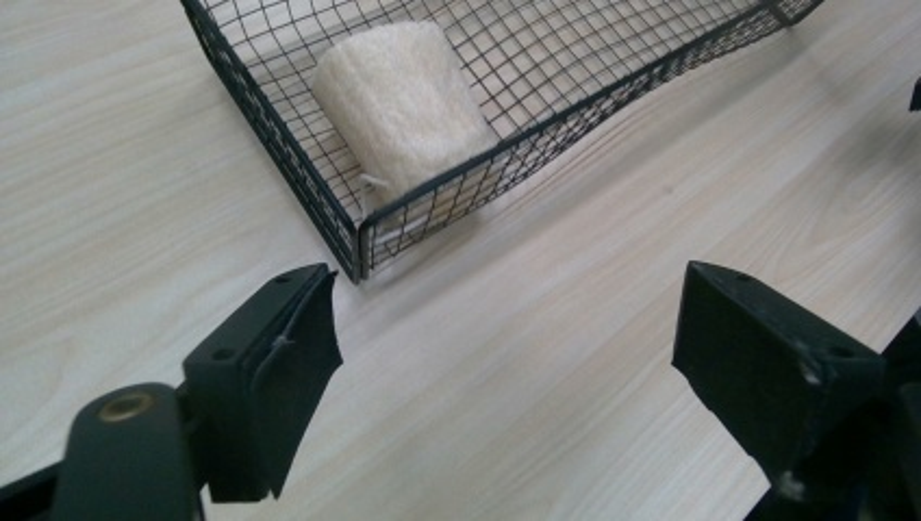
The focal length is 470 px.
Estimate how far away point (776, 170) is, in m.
0.299
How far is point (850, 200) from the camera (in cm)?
30.4
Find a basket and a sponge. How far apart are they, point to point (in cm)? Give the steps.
Basket: at (563, 59), depth ≈ 29.5 cm
Sponge: at (392, 92), depth ≈ 19.0 cm
Difference in the image plane ≈ 11.0 cm
Depth difference = 29.5 - 19.0 = 10.5 cm
Total distance = √(difference in the image plane² + depth difference²) = √(11.0² + 10.5²) = 15.2 cm
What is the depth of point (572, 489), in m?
0.216
